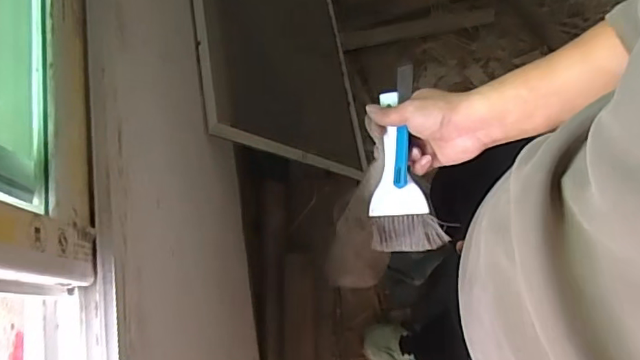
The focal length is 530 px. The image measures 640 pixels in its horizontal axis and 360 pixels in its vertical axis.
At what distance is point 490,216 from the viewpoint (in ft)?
1.586

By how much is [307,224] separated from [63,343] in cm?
95.6

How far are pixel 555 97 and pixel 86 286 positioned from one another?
0.451 m

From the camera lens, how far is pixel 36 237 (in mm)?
339

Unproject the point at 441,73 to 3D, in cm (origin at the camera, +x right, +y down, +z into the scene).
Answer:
(36.3, -31.6, 156.3)

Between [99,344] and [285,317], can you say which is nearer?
[99,344]

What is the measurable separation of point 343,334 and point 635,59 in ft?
3.561

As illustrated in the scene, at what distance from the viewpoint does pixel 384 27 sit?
5.024 ft

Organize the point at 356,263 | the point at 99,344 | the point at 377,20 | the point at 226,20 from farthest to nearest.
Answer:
the point at 377,20 → the point at 226,20 → the point at 356,263 → the point at 99,344

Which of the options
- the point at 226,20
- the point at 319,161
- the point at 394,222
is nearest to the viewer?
the point at 394,222

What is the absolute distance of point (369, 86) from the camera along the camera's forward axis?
1515mm

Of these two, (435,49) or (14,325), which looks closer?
(14,325)

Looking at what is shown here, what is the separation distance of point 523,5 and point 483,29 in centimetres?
15.4

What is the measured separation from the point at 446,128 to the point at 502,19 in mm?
1201

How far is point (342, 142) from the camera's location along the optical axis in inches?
55.65

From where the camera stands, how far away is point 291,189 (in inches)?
52.58

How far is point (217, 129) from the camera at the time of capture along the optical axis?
37.14 inches

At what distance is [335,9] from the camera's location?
1.539 meters

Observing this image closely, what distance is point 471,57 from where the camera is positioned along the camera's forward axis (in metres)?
1.564

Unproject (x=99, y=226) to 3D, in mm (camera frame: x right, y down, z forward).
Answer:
(-182, 38, 435)

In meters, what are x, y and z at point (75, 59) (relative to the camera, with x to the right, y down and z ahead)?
(-0.209, -0.103, 0.449)

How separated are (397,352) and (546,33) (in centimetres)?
105.7

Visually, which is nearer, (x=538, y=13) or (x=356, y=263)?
(x=356, y=263)
